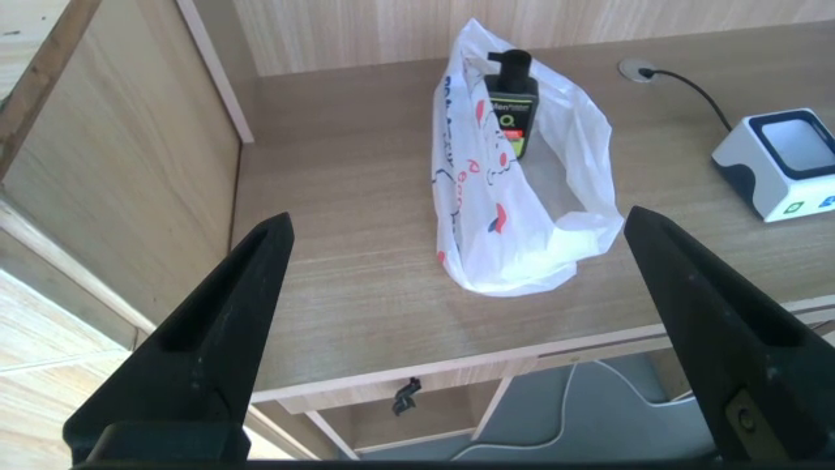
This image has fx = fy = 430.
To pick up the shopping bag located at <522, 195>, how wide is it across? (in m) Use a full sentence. The true width of the shopping bag located at <522, 195> is 0.201m.
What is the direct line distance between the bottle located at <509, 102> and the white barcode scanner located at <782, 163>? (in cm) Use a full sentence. distance from the bottle located at <509, 102> to the white barcode scanner located at <782, 163> is roughly 29.7cm
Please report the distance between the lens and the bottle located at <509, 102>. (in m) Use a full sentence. Looking through the camera, the bottle located at <509, 102> is about 0.455m away.
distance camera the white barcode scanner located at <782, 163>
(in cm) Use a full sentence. In this image, the depth of the white barcode scanner located at <782, 163> is roughly 45.0cm.
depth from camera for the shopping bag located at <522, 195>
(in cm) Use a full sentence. Looking through the camera, the shopping bag located at <522, 195> is about 33.2cm away.
